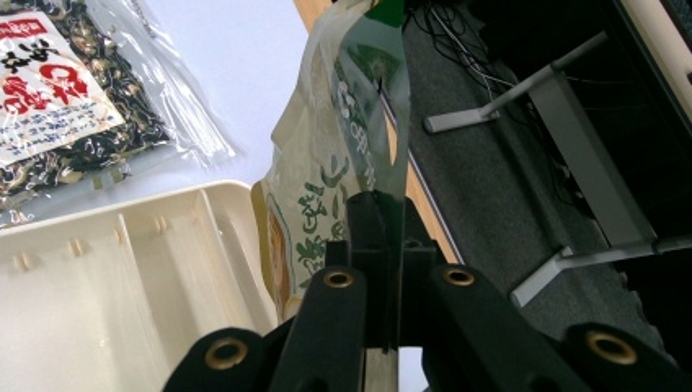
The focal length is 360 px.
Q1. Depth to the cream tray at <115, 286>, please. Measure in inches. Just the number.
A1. 9.2

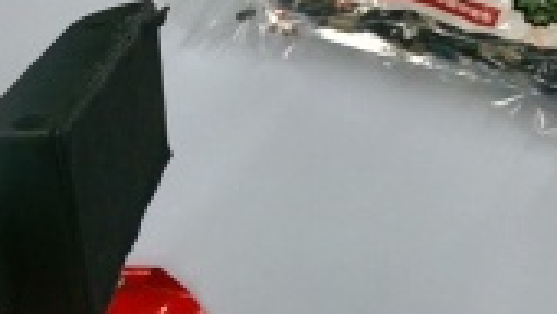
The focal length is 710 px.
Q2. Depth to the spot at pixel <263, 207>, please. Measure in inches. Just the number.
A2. 12.1

